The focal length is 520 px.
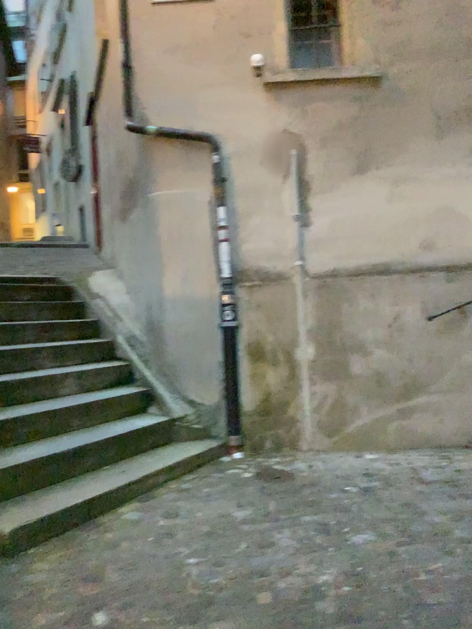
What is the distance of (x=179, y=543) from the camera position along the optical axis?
2.47 m

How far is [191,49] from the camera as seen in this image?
4133 millimetres

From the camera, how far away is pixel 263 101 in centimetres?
414

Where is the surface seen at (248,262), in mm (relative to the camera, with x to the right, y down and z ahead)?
(103, -346, 4043)

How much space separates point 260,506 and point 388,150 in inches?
113

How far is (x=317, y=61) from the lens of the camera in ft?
14.3

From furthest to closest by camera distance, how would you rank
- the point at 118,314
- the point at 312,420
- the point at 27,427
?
the point at 118,314 > the point at 312,420 > the point at 27,427

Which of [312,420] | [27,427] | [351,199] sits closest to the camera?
[27,427]

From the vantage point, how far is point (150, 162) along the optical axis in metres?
4.16

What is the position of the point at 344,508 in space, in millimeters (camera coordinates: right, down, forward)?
(584, 1075, 2795)

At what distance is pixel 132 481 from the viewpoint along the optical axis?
3.10 meters

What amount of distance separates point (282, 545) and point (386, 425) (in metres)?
1.70

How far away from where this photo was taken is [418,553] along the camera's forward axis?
2.31 meters

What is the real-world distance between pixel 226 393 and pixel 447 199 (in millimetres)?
2295

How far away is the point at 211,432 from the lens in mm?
3871

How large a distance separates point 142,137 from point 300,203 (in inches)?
54.1

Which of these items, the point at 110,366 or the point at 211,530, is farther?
the point at 110,366

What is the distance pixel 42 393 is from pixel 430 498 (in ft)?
8.52

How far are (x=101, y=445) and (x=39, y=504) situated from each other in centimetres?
73

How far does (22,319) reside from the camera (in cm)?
449

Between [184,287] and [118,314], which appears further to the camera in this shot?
[118,314]

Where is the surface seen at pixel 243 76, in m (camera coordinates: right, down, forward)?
(0.07, -1.84, 4.14)

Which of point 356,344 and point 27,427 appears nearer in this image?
point 27,427
